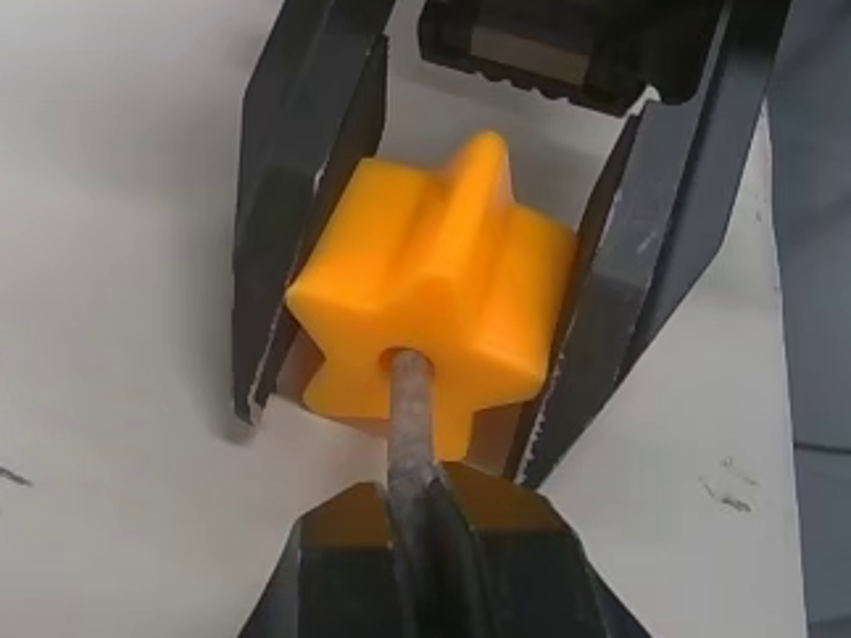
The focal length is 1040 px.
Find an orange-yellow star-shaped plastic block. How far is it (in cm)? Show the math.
Position in the image: (428, 262)
Endpoints: (320, 242), (555, 327)
Size in the image = √((555 − 320)² + (327 − 242)²) = 250 px
Actual size ≈ 3.1 cm
Distance from the camera = focal length × actual size ÷ size in the image = 1040 × 3.1 ÷ 250 = 12.9 cm
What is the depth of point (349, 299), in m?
0.124
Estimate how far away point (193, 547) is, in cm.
12.7
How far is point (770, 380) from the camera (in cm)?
15.6
